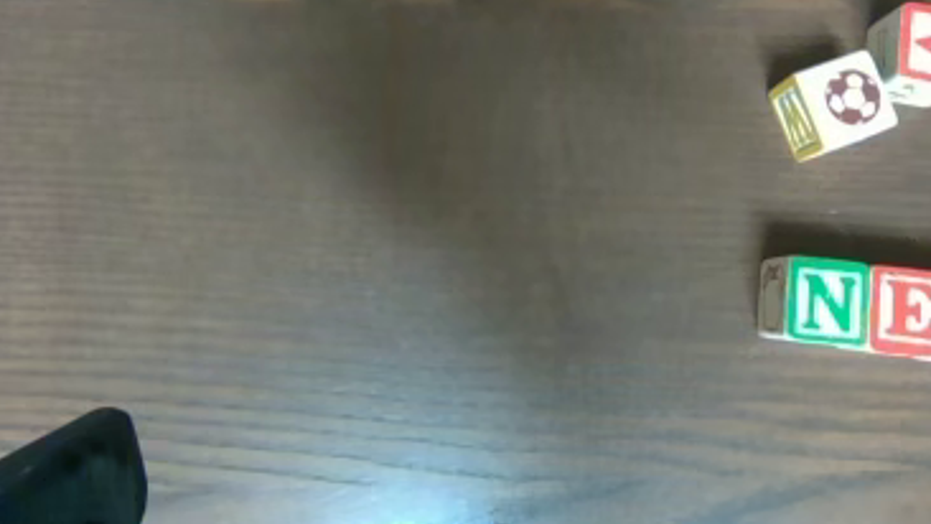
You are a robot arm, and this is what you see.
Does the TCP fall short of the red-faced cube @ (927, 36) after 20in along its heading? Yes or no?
No
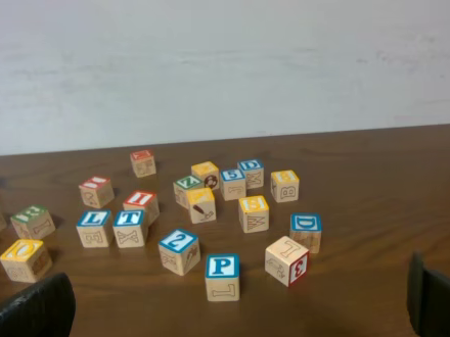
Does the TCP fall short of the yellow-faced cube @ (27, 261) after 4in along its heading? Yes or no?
Yes
